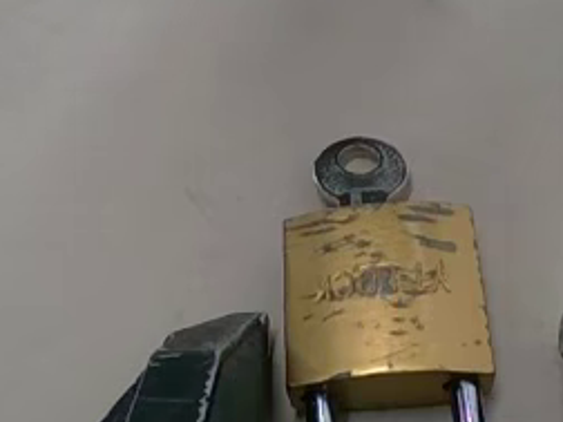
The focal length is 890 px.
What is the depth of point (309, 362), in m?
0.10
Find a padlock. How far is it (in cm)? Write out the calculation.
Location: (385, 298)
Edges: (288, 347), (491, 341)
Span in pixels = √((491 - 288)² + (347 - 341)²) = 203 px
Physical span ≈ 2.4 cm
Distance from the camera = focal length × physical span / span in pixels = 890 × 2.4 / 203 = 10.5 cm
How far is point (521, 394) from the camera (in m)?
0.11
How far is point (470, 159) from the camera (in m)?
0.13
